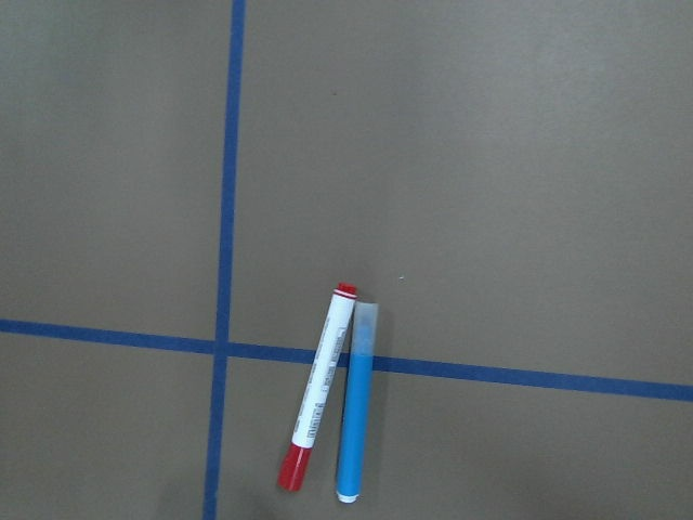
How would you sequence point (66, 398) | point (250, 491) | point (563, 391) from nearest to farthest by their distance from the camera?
point (563, 391) → point (250, 491) → point (66, 398)

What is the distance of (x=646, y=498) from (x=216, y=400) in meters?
0.29

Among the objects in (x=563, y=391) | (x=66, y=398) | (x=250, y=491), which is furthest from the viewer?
(x=66, y=398)

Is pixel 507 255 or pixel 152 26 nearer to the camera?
pixel 507 255

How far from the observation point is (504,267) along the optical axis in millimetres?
331

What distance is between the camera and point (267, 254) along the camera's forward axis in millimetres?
354

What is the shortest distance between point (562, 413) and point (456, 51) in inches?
9.87

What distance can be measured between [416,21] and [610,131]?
149 millimetres

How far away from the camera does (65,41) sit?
382mm

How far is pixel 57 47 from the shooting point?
382 millimetres

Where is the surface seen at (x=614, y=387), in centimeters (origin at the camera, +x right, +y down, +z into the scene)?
(17.2, 8.3, 31.9)

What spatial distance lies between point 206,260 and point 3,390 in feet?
0.62

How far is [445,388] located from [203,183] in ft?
0.73

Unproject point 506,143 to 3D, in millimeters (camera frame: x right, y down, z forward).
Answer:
(107, -77, 334)

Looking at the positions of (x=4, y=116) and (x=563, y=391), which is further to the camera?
(x=4, y=116)

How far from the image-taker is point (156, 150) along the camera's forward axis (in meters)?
0.37

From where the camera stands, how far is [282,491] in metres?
0.35

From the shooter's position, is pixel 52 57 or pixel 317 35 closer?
pixel 317 35

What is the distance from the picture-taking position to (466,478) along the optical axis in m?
0.33

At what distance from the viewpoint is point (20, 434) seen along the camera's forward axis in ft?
1.23

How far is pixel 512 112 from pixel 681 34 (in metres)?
0.12

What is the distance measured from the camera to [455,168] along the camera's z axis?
1.109 ft

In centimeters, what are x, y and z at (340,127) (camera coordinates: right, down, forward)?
(-0.4, -9.2, 35.0)
